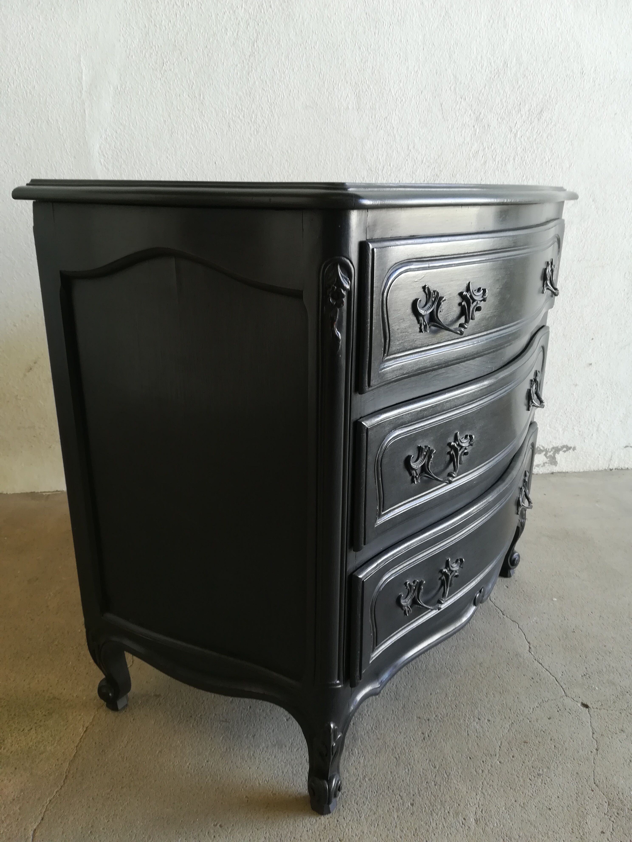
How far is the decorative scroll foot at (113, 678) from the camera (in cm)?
104.7
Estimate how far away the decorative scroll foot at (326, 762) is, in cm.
86.9
